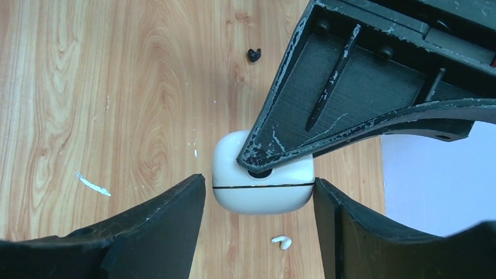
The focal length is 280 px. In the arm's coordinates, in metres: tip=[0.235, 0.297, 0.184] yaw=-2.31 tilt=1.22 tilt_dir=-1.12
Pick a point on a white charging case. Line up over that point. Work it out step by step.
White charging case: at (276, 194)
Going straight down, the gripper lands at: (258, 183)
Offset right in the image: about -0.004 m
Offset up in the image: about -0.006 m
Image right, in the arm's axes = (cos(yaw), sin(yaw)) = (cos(-2.31), sin(-2.31)) = (-0.674, -0.739)
Image up, in the arm's axes = (-sin(yaw), cos(yaw)) = (0.739, -0.674)
Move = offset right * image right + offset up * image up = -0.004 * (-0.674, -0.739) + (-0.006) * (0.739, -0.674) = (-0.002, 0.007) m
Target = tip + move = (0.235, 0.297) + (-0.002, 0.007) = (0.233, 0.304) m
Length of the move = sqrt((-0.002)^2 + 0.007^2) = 0.007 m
Lined up before the move (within 0.02 m)? 0.007 < 0.02, so yes
